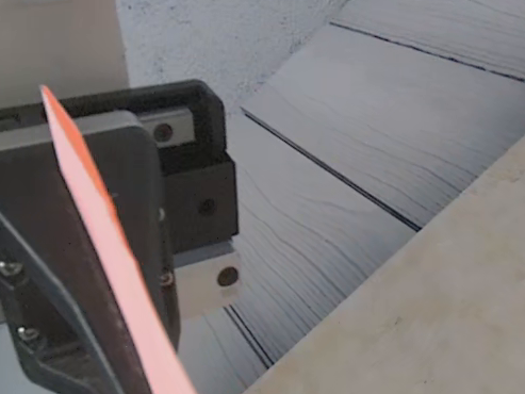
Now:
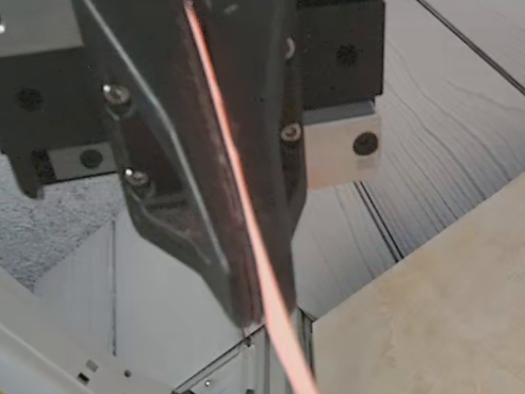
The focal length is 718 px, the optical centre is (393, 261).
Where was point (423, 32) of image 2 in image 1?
[268, 152]
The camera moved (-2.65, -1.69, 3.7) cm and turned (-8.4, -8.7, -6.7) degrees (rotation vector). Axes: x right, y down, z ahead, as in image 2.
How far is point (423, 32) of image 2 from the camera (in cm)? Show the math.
Same point in image 1: (268, 152)
Lens distortion: small, but non-square pixels can throw off triangulation
Estimated depth ≈ 69.5 cm
